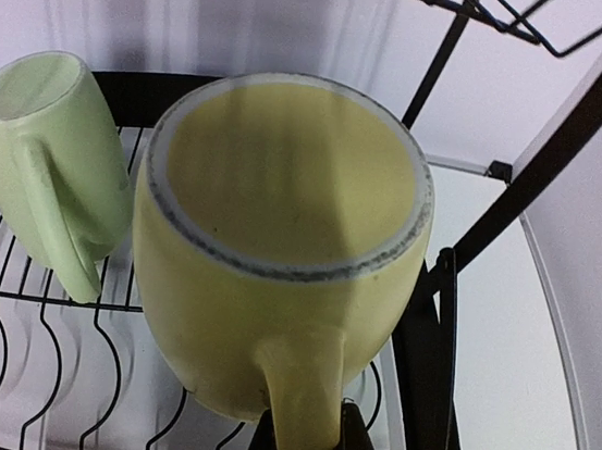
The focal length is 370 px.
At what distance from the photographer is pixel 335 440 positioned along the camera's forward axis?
65 mm

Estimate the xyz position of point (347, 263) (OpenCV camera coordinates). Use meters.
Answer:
(0.008, 0.006, 0.060)

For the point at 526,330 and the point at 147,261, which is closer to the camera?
the point at 147,261

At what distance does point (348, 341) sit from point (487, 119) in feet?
1.17

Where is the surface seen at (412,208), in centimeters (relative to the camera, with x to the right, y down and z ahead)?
(2.1, -0.3, 6.9)

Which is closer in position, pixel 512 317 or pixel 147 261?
pixel 147 261

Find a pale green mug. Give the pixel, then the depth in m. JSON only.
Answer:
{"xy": [45, 161], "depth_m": 0.130}

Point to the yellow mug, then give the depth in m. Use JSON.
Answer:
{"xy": [284, 248], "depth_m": 0.060}

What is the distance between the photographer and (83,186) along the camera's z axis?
156mm

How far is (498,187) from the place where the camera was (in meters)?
0.36

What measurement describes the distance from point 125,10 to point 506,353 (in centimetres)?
40.2

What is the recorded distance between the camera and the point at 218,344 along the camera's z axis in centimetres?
6.8

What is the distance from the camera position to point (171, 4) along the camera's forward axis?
24.3 cm

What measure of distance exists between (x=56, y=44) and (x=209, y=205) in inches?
12.41

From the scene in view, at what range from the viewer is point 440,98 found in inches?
12.75

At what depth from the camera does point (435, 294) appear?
182 mm

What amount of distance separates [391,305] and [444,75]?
297 mm

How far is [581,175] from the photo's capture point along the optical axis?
0.29m

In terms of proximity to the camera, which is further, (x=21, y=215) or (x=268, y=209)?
(x=21, y=215)
